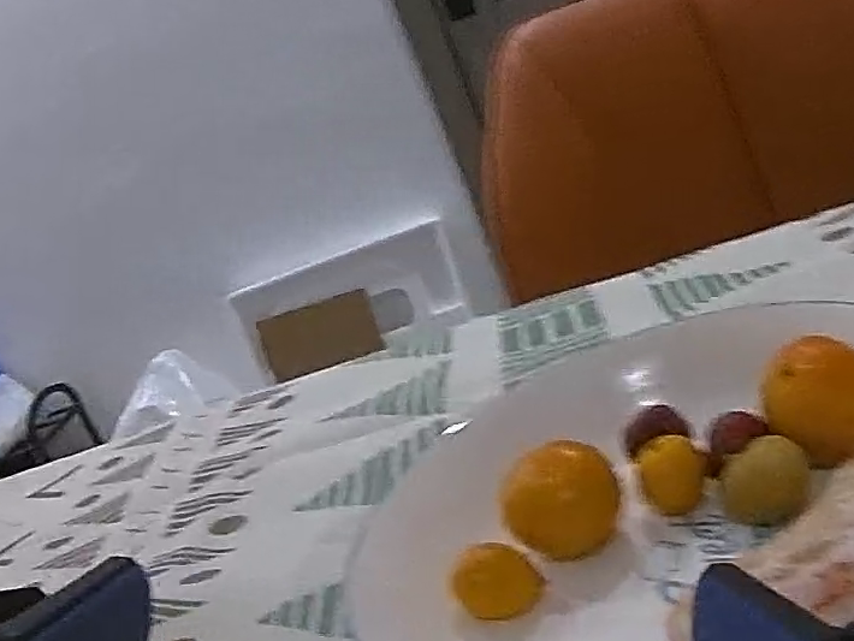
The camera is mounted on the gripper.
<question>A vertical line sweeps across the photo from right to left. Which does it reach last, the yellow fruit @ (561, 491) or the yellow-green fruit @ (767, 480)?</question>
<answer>The yellow fruit</answer>
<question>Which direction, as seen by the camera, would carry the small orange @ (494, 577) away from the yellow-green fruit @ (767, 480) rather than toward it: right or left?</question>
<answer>Left</answer>
